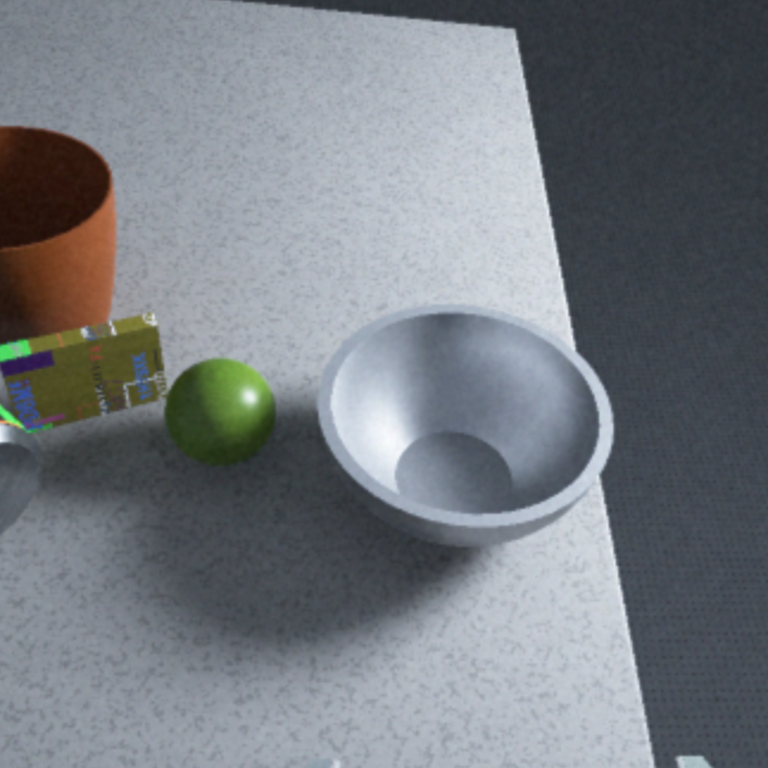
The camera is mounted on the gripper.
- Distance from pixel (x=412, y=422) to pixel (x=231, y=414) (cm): 8 centimeters
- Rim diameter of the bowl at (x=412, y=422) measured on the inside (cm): 10 centimeters
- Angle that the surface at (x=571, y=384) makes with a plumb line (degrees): 14 deg
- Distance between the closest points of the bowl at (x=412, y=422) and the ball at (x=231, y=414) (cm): 2 centimeters
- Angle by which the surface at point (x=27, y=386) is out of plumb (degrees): 0 deg
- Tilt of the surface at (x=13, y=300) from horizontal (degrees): 82 deg
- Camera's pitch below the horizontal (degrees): 47 deg
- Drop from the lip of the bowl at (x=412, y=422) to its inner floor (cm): 4 centimeters
